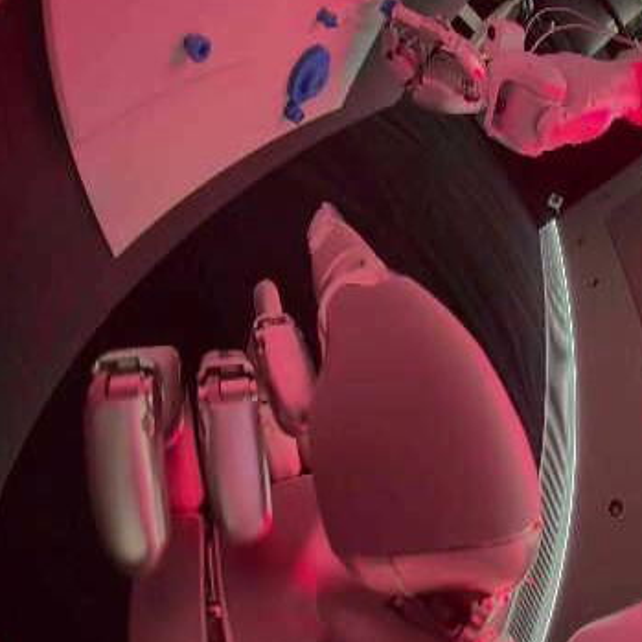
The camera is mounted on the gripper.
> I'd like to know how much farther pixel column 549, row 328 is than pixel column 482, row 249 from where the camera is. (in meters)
The front-to-back separation from pixel column 482, row 249 back to pixel column 549, row 328 is 0.272 m.
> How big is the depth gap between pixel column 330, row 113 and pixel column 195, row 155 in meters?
The depth of pixel column 330, row 113 minus the depth of pixel column 195, row 155 comes out to 0.182 m.
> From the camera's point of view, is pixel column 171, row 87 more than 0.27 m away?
no
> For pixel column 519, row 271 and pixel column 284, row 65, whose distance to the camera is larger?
Comparing pixel column 284, row 65 and pixel column 519, row 271, the more distant object is pixel column 519, row 271.
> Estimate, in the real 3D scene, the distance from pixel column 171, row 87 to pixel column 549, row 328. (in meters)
Taking depth into account, pixel column 171, row 87 and pixel column 549, row 328 are 2.336 m apart.
